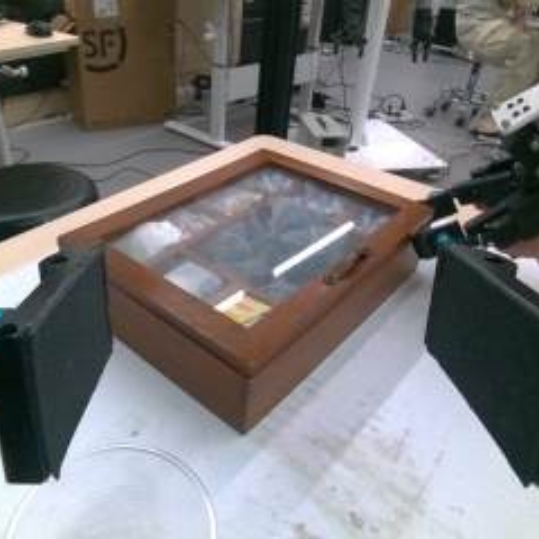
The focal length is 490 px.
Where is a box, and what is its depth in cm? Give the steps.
Position in the image: (122, 95)
Opposite edges: (68, 65), (174, 65)
Size in the image = 174 - 68 = 106 px
True size ≈ 54.9 cm
Distance = focal length * true size / size in the image = 490 * 54.9 / 106 = 253.8 cm
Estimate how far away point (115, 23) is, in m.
2.365
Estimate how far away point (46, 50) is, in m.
1.371
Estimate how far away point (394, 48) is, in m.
3.897
